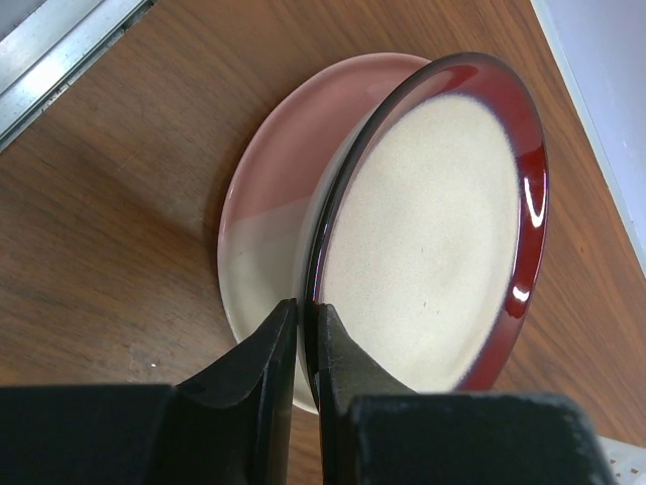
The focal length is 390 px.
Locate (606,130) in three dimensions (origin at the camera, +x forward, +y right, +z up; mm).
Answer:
(347, 247, 102)

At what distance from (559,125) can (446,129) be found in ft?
0.551

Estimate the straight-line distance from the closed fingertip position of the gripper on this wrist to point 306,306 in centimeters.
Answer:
1.8

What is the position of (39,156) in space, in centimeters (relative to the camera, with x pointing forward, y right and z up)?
(15.2, -11.3, 3.5)

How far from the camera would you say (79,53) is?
0.156 meters

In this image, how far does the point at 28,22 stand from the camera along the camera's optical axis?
146mm

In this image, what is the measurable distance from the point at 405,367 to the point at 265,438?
0.502ft

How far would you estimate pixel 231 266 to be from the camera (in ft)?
0.613

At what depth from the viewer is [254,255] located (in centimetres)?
19.4

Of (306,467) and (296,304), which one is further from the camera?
(306,467)

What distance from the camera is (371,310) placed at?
19.5cm

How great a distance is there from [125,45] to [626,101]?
14.47 inches

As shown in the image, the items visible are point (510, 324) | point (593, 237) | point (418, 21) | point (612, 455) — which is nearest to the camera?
point (418, 21)

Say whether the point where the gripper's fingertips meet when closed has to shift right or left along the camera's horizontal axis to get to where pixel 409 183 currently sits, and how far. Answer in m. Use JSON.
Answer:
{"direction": "right", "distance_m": 0.046}

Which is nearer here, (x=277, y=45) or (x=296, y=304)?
(x=296, y=304)

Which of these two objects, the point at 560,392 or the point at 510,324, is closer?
the point at 510,324

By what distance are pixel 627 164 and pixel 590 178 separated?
61 millimetres

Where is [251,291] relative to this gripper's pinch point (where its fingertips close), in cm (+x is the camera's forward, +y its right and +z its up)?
(4.6, -3.0, 0.2)

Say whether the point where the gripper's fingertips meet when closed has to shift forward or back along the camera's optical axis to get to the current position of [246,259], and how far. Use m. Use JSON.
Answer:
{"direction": "forward", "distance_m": 0.043}

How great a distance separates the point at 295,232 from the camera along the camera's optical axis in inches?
8.26

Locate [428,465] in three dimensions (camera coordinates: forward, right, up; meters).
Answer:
(0.030, 0.008, -0.017)

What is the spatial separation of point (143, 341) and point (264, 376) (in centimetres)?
12.7

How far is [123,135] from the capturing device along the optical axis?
0.540ft

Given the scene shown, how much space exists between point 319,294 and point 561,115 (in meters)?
0.276

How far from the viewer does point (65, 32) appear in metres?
0.153

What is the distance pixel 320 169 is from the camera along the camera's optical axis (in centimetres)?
21.0

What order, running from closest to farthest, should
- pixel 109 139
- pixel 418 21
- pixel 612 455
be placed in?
pixel 109 139
pixel 418 21
pixel 612 455
